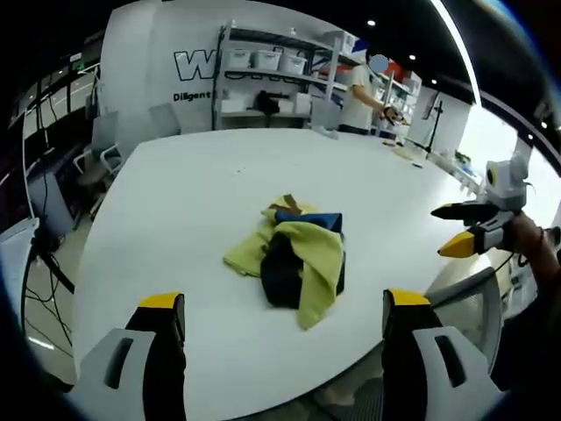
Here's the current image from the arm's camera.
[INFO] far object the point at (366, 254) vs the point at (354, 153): the point at (354, 153)
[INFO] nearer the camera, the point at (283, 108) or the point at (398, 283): the point at (398, 283)
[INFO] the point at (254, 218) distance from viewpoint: 42 centimetres
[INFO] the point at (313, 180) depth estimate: 61 centimetres
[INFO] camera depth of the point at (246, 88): 226 centimetres
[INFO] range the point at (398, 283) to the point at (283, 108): 249 centimetres
